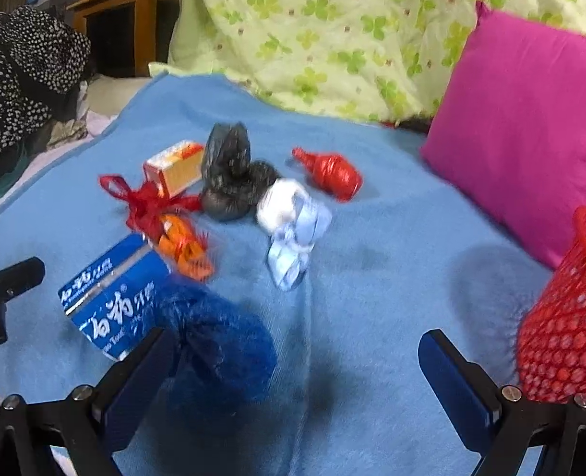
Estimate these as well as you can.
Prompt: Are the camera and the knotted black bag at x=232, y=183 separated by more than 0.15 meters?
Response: Yes.

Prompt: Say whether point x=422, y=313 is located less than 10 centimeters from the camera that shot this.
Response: No.

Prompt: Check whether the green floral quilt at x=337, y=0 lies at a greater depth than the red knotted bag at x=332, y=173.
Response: Yes.

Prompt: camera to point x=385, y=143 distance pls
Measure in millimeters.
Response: 620 millimeters.

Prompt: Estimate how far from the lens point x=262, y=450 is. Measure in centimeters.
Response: 16.1 centimeters.

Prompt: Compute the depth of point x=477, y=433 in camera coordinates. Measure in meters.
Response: 0.060 meters.

